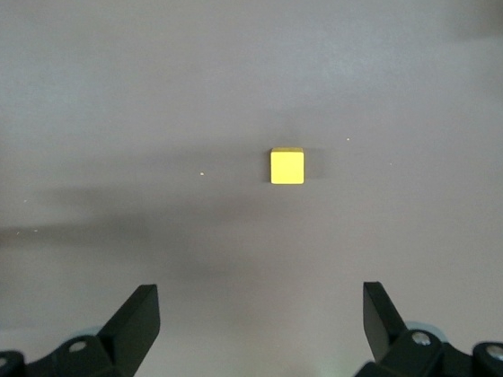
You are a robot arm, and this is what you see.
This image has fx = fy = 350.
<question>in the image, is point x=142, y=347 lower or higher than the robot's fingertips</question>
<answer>lower</answer>
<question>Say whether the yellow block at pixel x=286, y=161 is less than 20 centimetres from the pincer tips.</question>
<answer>no</answer>
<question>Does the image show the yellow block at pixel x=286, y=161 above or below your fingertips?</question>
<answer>above</answer>
